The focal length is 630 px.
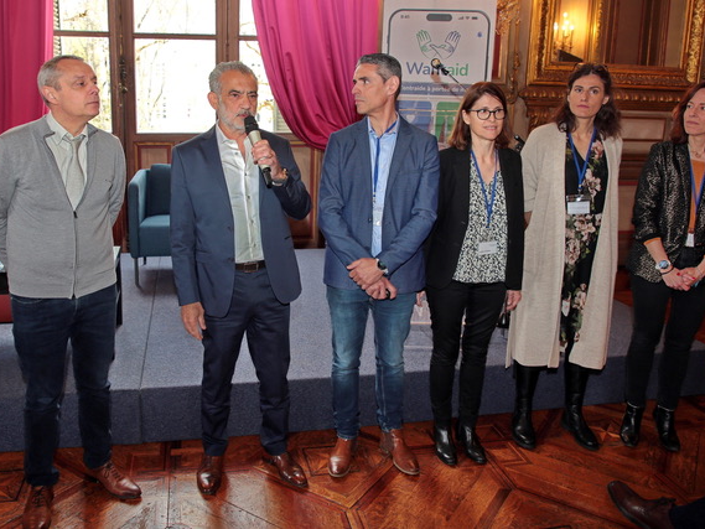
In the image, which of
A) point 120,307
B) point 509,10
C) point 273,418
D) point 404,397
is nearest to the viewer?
point 273,418

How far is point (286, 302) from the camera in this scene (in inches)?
89.5

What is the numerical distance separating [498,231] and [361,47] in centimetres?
346

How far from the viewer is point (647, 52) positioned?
5.96m

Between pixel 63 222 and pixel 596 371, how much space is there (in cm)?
226

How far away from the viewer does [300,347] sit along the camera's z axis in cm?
320

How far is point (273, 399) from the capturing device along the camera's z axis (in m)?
2.40

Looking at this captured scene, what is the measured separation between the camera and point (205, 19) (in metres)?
5.45

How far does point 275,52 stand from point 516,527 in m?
4.27

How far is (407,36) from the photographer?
11.2 ft

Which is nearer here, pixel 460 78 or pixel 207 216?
pixel 207 216

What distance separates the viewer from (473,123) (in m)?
2.37

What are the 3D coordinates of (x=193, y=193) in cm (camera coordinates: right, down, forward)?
(-54, -24, 216)

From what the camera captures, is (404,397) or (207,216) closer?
(207,216)

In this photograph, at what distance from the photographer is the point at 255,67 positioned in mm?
5644

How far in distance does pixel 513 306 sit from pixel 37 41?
4323mm

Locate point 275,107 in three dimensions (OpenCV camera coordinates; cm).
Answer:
(-70, -144, 574)

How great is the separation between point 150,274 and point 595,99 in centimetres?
344

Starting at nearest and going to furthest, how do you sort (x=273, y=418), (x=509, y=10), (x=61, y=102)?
(x=61, y=102) < (x=273, y=418) < (x=509, y=10)

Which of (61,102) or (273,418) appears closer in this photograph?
(61,102)

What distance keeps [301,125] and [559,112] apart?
3219mm

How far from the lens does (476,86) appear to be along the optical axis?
2336 mm

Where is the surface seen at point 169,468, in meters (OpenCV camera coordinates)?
(-0.75, 0.83, 2.57)
